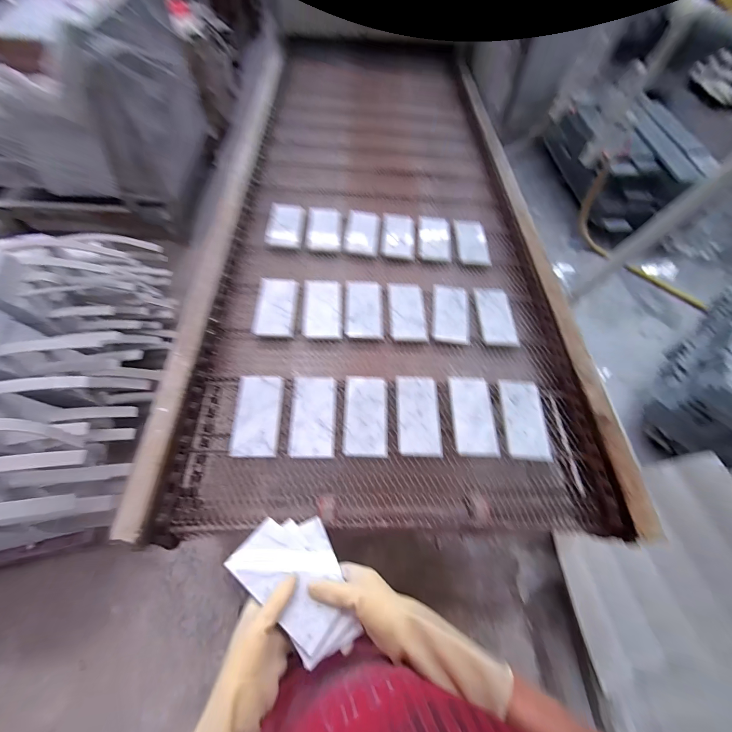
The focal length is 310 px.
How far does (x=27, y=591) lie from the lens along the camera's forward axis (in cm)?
114.0

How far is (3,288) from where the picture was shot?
0.915 m

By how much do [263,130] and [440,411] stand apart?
3.838 ft

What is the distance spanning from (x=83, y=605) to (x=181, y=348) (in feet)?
4.258

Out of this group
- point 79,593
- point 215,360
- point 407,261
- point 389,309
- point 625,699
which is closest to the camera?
point 215,360

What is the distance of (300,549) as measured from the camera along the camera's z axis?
0.440 meters

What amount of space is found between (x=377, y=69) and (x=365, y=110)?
356mm

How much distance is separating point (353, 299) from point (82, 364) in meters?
0.976

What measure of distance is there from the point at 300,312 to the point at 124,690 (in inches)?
52.20

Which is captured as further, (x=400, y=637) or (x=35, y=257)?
(x=35, y=257)

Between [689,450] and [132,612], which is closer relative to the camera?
[132,612]

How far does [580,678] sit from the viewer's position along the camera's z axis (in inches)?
42.21

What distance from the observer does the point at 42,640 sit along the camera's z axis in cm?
116.4

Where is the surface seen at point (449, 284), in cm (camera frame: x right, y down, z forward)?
(21.7, -21.0, 79.9)

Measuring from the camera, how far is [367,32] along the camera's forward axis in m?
1.504

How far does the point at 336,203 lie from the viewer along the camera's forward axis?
35.83 inches

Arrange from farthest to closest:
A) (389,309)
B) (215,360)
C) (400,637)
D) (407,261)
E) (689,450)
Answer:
1. (689,450)
2. (407,261)
3. (389,309)
4. (215,360)
5. (400,637)

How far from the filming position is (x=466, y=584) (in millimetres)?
1141

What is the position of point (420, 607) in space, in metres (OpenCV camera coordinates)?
(0.067, 0.299, 0.382)

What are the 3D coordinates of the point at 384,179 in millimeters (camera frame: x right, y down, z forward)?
(61, -617, 1023)

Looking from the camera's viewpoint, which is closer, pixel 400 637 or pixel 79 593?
pixel 400 637

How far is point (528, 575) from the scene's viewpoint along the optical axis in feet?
3.891

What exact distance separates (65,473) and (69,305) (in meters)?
0.581
